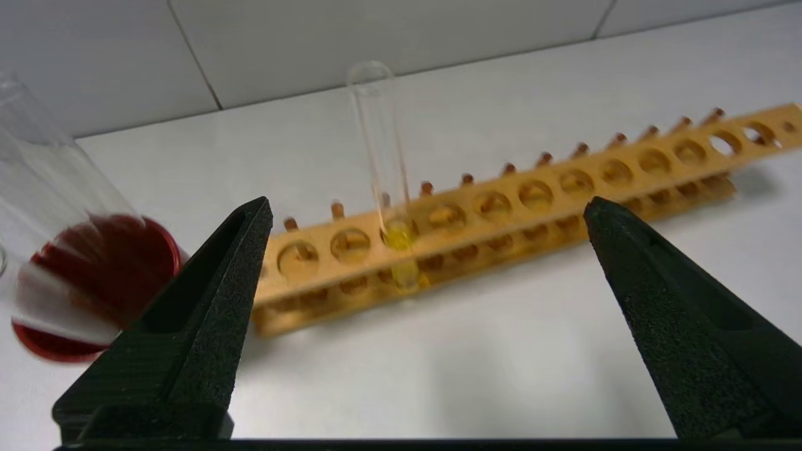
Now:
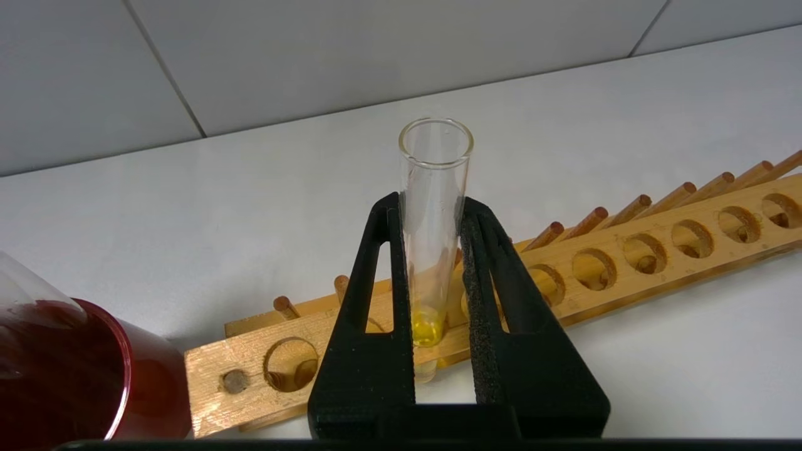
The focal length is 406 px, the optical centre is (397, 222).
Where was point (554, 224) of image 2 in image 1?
[508, 165]
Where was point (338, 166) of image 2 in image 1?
[336, 132]
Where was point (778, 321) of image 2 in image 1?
[705, 255]
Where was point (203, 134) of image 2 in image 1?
[220, 107]
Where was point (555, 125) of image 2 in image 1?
[523, 98]
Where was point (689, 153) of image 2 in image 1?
[640, 121]
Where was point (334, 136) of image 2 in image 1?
[332, 108]
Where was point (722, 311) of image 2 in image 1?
hidden
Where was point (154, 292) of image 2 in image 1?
[183, 233]
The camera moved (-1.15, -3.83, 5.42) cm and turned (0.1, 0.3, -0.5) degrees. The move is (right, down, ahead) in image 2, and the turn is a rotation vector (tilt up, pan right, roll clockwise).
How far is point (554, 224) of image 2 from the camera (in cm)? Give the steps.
Same point in image 1: (508, 165)
Lens distortion: small
Corrected for the turn = (508, 165) rotated by (-0.1, -0.3, 0.5) degrees = (506, 167)
Shift in y = 167 − 224 = -57 px
Pixels from centre = 167 − 222 = -55 px
Depth = (focal length × move down − pixels from centre × move ahead) ÷ shift = (406 × (-3.83) − (-55) × 5.42) ÷ (-57) = (-1554.98 − (-298.1)) ÷ (-57) = -1256.88 ÷ (-57) = 22.1 cm
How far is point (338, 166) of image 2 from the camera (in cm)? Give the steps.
Same point in image 1: (336, 132)
Lens distortion: small
Corrected for the turn = (336, 132) rotated by (-0.1, -0.3, 0.5) degrees = (335, 132)
Shift in y = 132 − 166 = -34 px
Pixels from centre = 132 − 222 = -90 px
Depth = (focal length × move down − pixels from centre × move ahead) ÷ shift = (406 × (-3.83) − (-90) × 5.42) ÷ (-34) = (-1554.98 − (-487.8)) ÷ (-34) = -1067.18 ÷ (-34) = 31.4 cm
